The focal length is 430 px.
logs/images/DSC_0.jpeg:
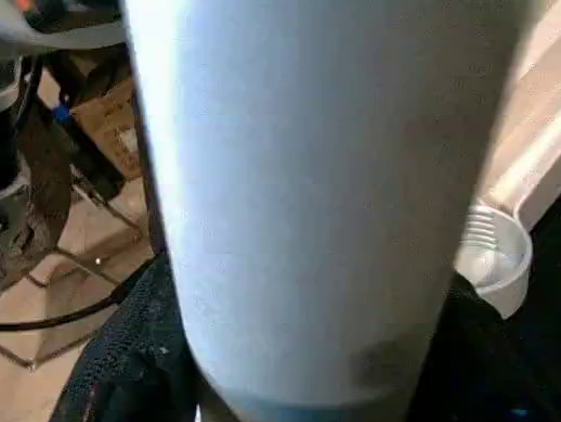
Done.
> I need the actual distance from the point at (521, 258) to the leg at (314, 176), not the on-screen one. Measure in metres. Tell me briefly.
About 0.181 metres, straight-line.
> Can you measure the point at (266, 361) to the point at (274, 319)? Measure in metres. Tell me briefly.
Around 0.008 metres, point to point.
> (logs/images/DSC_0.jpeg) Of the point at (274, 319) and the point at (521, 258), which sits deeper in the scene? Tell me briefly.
The point at (521, 258) is the more distant one.
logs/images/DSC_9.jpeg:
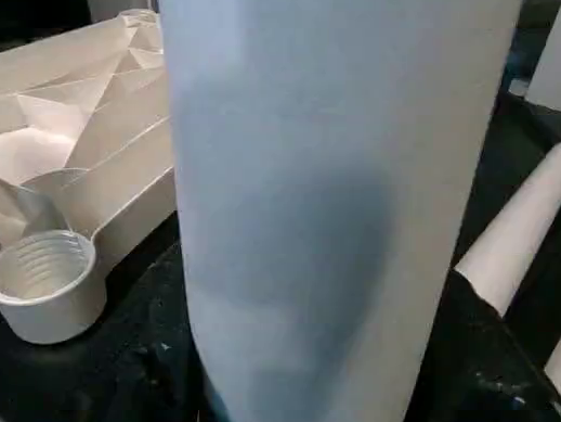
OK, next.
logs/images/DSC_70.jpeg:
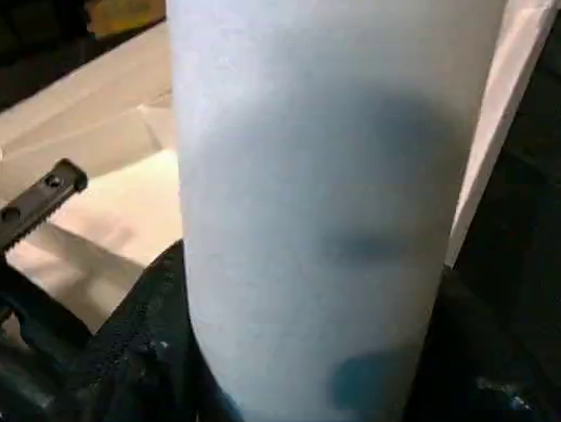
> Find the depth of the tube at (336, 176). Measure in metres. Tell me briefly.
Its depth is about 0.049 metres.
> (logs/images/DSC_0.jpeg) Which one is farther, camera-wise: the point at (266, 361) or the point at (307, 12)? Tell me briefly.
The more distant is the point at (266, 361).
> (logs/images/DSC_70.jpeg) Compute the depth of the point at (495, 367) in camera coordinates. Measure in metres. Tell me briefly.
Looks like 0.063 metres.
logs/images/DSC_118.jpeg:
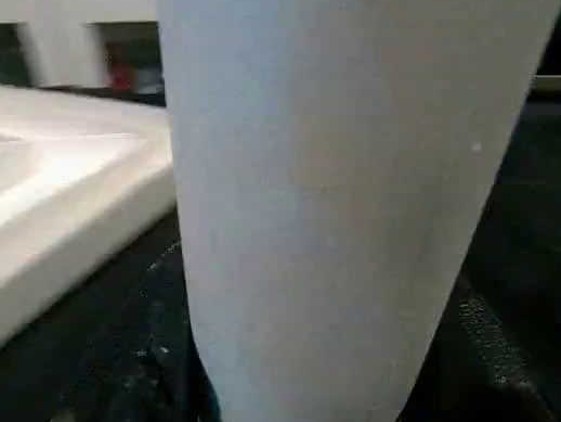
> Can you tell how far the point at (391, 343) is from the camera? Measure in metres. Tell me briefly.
The camera is 0.064 metres from the point at (391, 343).
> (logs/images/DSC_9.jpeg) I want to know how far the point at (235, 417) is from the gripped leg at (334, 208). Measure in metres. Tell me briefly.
Roughly 0.041 metres.
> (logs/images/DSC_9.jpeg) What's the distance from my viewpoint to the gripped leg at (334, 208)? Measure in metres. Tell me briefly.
About 0.049 metres.
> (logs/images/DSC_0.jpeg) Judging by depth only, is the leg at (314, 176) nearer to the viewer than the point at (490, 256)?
Yep.
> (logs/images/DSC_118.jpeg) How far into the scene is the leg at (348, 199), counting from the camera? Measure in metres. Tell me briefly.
About 0.050 metres.
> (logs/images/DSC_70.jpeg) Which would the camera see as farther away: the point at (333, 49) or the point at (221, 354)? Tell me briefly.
The point at (221, 354), it's more distant.
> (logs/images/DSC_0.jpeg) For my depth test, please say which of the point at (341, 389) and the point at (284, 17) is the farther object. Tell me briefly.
Farther: the point at (341, 389)
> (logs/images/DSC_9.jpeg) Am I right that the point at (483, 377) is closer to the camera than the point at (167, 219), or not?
Yep.
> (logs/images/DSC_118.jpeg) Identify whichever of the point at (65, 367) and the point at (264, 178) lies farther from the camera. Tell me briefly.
The point at (65, 367) is further away.
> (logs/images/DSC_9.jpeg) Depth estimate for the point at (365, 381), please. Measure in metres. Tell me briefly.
Its depth is about 0.063 metres.
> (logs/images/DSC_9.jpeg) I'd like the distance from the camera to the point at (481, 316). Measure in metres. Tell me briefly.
0.073 metres.
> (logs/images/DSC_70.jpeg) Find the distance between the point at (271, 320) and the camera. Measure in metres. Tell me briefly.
The point at (271, 320) sits about 0.058 metres away.
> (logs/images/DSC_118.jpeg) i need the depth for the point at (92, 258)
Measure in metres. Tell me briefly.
Maybe 0.270 metres.
